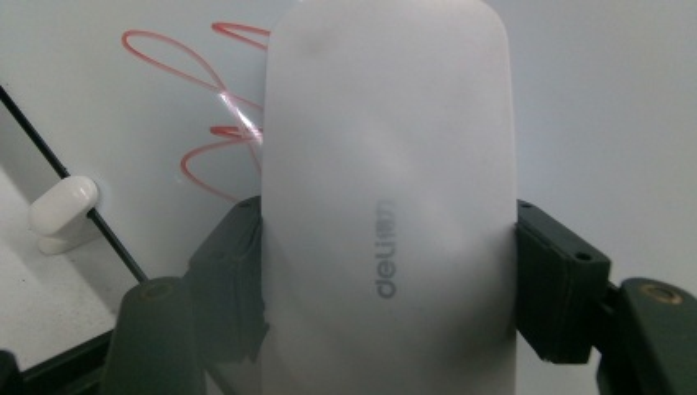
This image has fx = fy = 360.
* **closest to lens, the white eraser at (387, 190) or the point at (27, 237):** white eraser at (387, 190)
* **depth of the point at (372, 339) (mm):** 75
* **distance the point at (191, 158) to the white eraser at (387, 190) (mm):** 70
